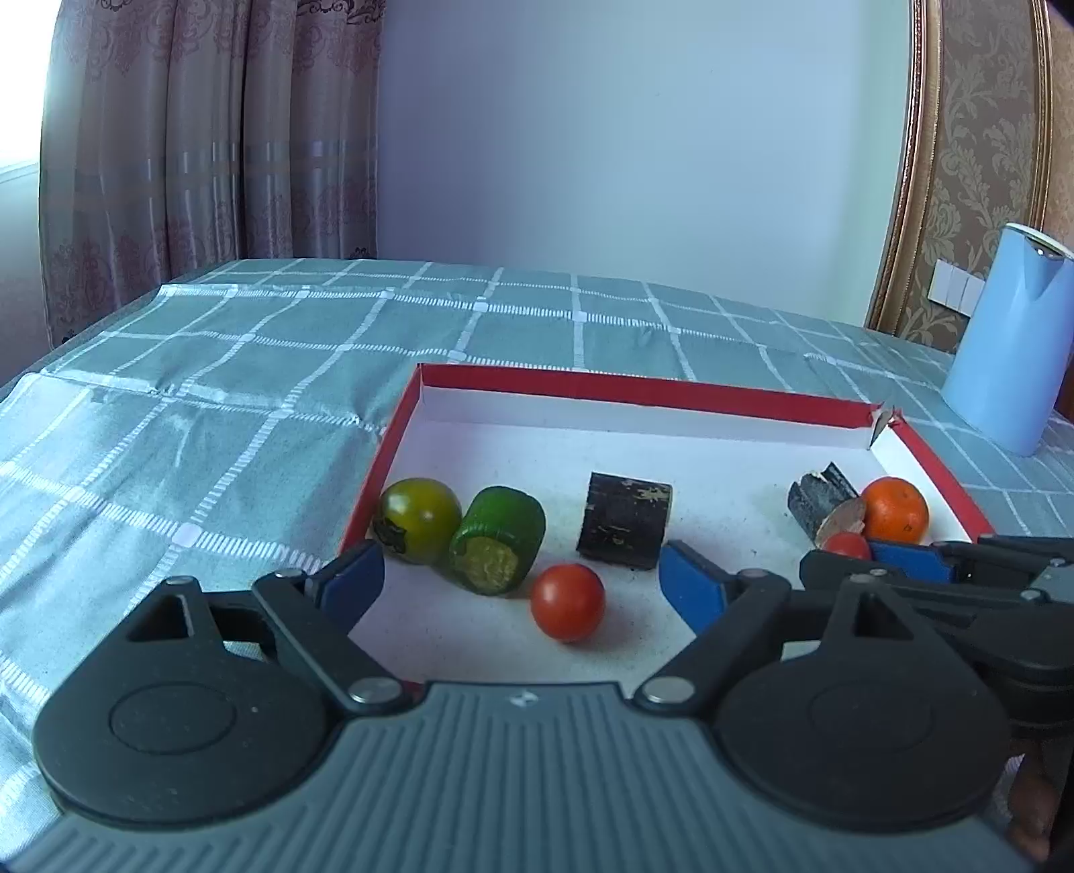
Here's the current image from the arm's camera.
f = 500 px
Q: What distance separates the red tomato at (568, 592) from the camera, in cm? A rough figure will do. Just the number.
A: 16
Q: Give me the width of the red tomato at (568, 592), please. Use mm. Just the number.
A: 26
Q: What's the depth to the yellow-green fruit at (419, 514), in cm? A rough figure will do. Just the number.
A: 18
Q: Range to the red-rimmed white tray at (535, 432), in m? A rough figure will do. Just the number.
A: 0.28
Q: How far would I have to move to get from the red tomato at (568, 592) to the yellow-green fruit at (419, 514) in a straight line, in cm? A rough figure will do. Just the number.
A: 6
